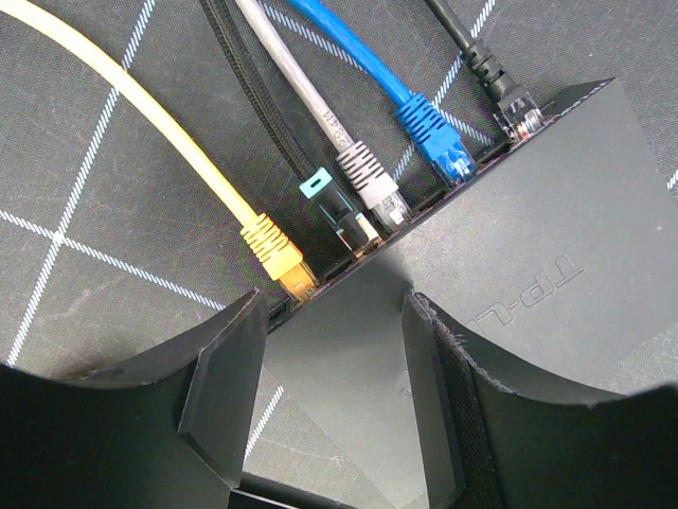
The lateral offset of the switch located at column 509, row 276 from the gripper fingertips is 0.07 m right.
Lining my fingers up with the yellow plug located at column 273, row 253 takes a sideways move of 0.02 m left.
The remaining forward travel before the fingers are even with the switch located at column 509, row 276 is 0.01 m.
